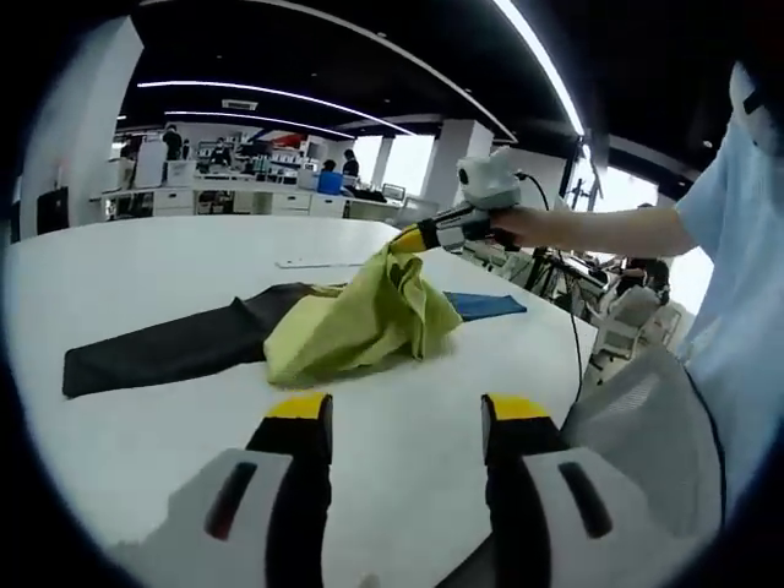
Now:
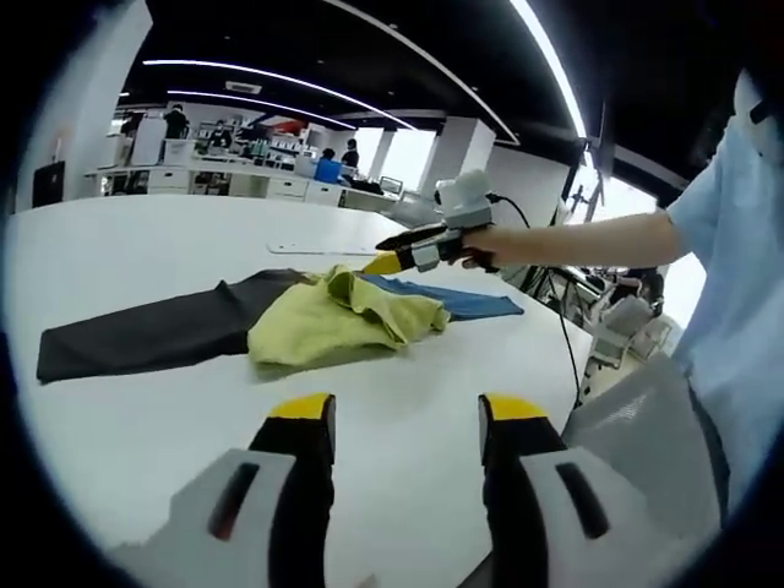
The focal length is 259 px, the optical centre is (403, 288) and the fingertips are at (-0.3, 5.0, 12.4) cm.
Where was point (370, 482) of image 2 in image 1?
[371, 483]
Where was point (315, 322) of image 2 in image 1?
[327, 330]
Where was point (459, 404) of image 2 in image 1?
[466, 408]
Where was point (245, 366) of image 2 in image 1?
[262, 374]
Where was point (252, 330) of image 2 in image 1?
[268, 339]
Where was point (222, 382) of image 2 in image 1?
[238, 390]
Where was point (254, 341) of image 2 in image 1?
[269, 350]
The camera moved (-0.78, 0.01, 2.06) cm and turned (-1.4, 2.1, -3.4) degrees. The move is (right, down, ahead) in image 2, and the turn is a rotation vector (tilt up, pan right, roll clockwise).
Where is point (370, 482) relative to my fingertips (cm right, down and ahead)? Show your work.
In image 1: (371, 483)
Lens distortion: too large to triangulate
Depth by eye ≈ 15.9 cm
Right of the camera ≈ -2.6 cm
Down from the camera ≈ 15.1 cm
From the fingertips = (right, down, depth) − fingertips = (-2.6, 15.1, 15.9) − (-0.3, 5.0, 12.4) = (-2.3, 10.1, 3.5) cm
Between the fingers? no
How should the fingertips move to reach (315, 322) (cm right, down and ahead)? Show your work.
In image 1: (327, 330)
Lens distortion: small
With the camera's turn undone = (327, 330) rotated by (1.4, -2.1, 3.4) degrees = (315, 319)
Shift in y = 319 − 322 = -3 px, too small to triangulate
Depth by eye ≈ 32.0 cm
Right of the camera ≈ -11.5 cm
Down from the camera ≈ 4.5 cm
From the fingertips = (right, down, depth) − fingertips = (-11.5, 4.5, 32.0) − (-0.3, 5.0, 12.4) = (-11.2, -0.5, 19.6) cm
Between the fingers? no
